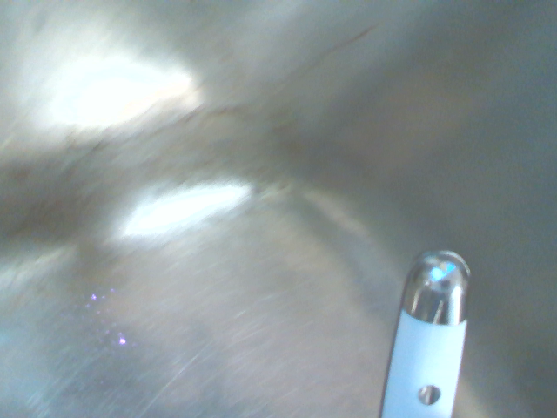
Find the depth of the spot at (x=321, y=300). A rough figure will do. Roughly 0.23 m.
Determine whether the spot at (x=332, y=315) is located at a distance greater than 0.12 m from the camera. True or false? True.
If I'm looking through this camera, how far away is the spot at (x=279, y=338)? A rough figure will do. Roughly 0.22 m.
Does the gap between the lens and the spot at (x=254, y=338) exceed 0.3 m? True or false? False.
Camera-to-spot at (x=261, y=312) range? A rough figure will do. Roughly 0.22 m.
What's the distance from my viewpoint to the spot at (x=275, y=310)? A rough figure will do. Roughly 0.22 m.
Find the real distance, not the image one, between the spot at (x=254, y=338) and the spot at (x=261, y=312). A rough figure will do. Roughly 0.01 m.
